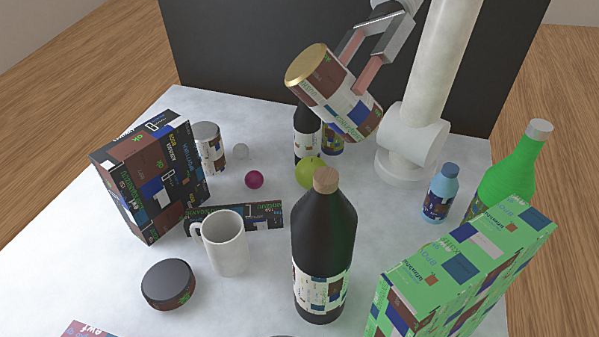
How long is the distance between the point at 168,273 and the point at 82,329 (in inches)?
5.57

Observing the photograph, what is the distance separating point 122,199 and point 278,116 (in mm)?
497

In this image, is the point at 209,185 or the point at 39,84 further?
the point at 39,84

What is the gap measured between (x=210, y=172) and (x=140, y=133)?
22.7cm

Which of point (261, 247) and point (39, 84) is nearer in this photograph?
point (261, 247)

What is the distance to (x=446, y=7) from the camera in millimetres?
598

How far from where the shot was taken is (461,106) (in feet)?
3.102

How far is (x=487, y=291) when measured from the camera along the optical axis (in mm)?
406

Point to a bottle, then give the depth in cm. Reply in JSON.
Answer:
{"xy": [322, 248], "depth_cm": 44.7}

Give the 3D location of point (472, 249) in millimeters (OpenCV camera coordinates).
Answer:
(174, 82, 364)

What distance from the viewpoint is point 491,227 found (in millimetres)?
383

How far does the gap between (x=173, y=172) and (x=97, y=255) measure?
0.219 m

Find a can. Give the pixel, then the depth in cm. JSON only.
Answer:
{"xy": [168, 284], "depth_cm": 62.7}

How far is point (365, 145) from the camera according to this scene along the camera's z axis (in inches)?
36.35

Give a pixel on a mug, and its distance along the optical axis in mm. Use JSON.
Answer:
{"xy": [228, 252], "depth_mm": 617}

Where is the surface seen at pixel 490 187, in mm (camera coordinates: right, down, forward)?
(301, 31, 569)

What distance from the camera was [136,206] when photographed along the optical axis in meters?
0.649

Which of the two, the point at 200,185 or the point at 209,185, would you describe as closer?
the point at 200,185

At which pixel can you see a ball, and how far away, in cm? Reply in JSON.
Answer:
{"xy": [254, 179], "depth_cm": 79.3}

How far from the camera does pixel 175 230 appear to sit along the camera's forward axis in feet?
2.453

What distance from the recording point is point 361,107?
440 millimetres
